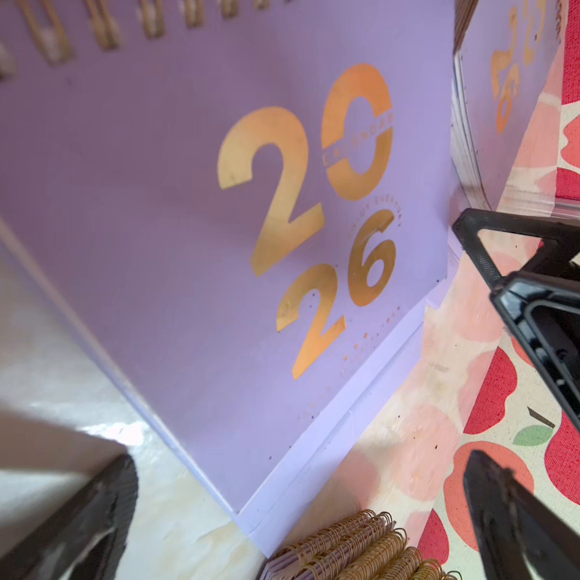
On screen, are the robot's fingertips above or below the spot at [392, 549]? above
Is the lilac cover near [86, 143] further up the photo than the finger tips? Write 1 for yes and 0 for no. 1
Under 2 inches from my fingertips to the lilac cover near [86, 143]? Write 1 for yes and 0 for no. 0
